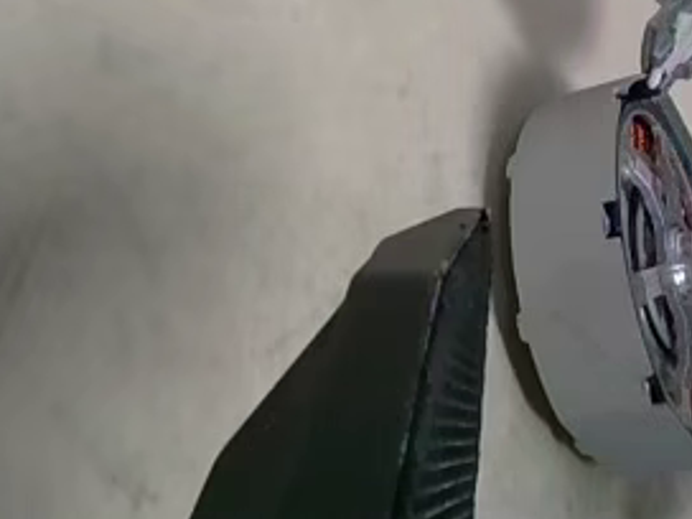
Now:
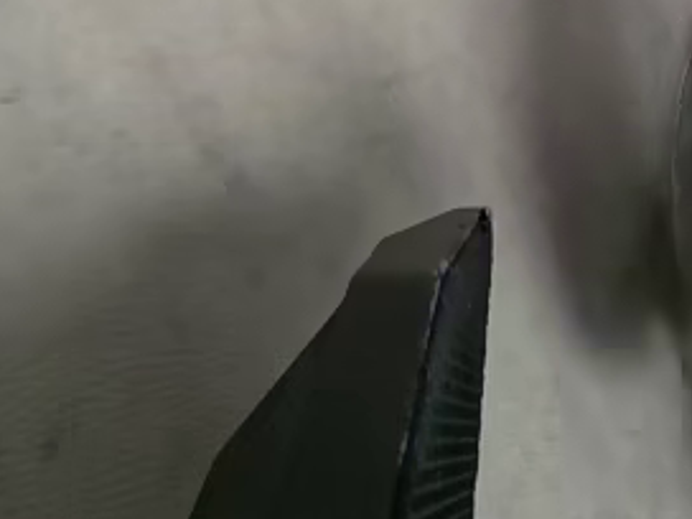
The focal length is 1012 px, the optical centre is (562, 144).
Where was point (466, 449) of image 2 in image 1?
on the gripper
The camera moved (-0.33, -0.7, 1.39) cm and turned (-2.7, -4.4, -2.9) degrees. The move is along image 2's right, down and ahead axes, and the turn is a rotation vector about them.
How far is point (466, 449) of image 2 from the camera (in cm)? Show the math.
Same point in image 1: it moves with the camera, so can't triangulate
Estimated depth: about 8.5 cm
